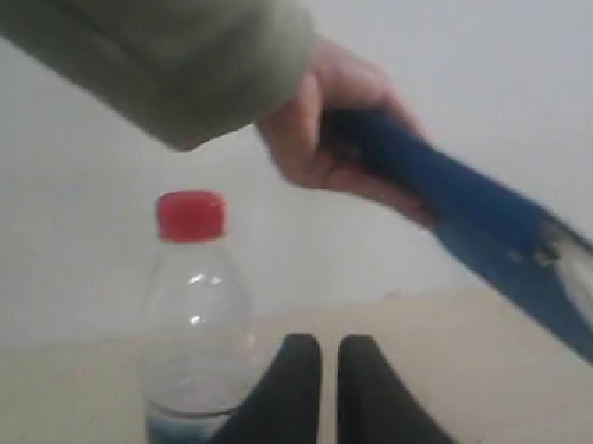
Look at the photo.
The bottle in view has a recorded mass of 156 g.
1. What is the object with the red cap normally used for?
It is normally used for holding liquids, such as drinking water.
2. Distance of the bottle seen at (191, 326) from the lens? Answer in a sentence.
Relative to the camera, the bottle seen at (191, 326) sits at a depth of 33.9 centimeters.
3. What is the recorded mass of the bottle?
The recorded mass of the bottle is 156 g.
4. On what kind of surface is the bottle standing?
A flat, pale beige surface.
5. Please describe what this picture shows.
A transparent bottle with a red cap stands on a pale surface before a light wall, while a hand extending from a grey-green sleeve holds a blue object and dark gripper fingers are visible at the bottom edge.
